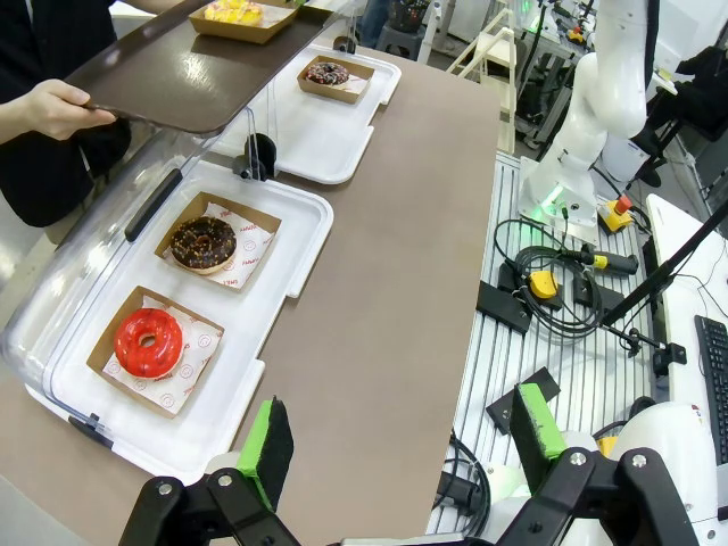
1. Tell me the distance from the camera to the point at (371, 91). No need to be exact.
85 cm.
2. Tell me the distance from the camera to the point at (122, 275). No need to be exact.
52 cm.
3. Tell me the distance from the camera to the point at (175, 33). No need to be exact.
52 cm.
4. Tell me the distance from the camera to the point at (457, 286). No need to be exact.
62 cm.
